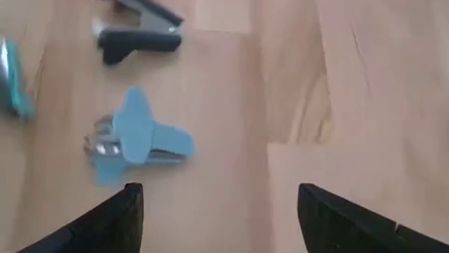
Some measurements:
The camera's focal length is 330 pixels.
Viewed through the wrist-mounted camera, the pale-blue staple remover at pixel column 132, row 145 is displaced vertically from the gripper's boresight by 0.4 cm up.
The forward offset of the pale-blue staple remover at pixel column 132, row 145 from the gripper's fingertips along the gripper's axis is 4.2 cm.
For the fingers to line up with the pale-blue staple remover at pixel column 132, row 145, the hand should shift 3.8 cm left.
